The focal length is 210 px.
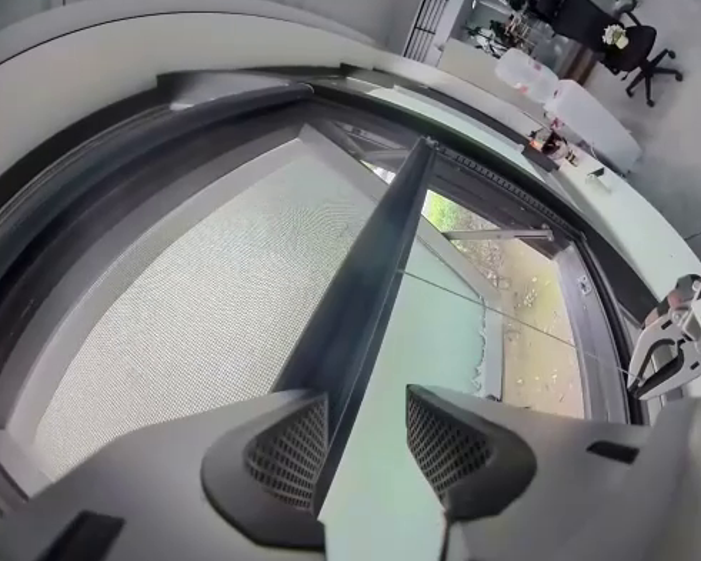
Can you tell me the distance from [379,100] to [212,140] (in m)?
0.382

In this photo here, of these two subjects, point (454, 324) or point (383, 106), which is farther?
point (454, 324)

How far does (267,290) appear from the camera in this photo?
0.323 m

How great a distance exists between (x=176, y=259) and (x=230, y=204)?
135 mm

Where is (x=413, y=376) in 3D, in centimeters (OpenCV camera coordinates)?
(11.8, 18.4, 38.0)

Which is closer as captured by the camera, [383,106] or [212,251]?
[212,251]

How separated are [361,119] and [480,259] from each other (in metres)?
0.513

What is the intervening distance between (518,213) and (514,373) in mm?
424

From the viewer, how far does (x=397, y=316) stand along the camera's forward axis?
426mm

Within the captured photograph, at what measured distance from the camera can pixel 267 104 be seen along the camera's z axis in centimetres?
33.8

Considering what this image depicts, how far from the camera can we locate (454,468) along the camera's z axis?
0.060m

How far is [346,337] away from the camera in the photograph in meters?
0.128

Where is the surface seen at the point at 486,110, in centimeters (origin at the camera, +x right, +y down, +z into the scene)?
(159.4, -208.3, 191.8)

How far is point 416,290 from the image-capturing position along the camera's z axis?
0.490 m

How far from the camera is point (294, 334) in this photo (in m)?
0.314

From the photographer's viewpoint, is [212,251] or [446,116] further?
[446,116]

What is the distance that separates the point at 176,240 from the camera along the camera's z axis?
11.05 inches

